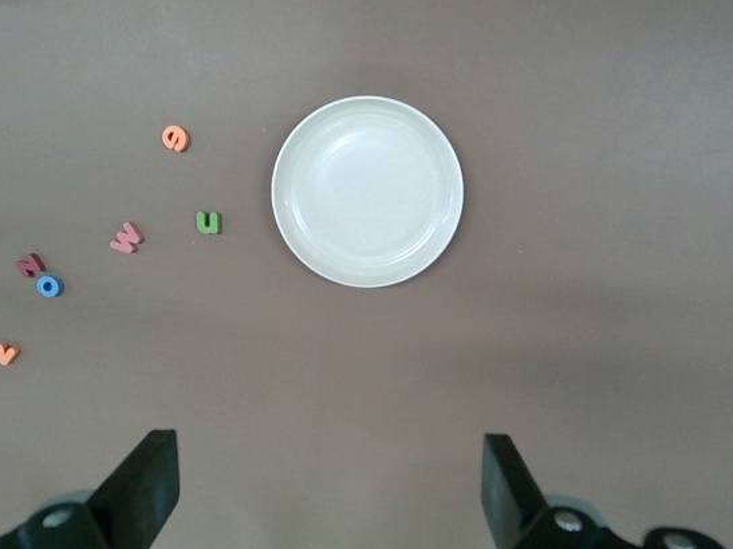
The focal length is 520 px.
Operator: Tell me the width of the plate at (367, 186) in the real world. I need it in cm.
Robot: I'd put it at 19.8 centimetres.
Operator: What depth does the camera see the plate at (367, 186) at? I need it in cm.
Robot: Roughly 55.5 centimetres.
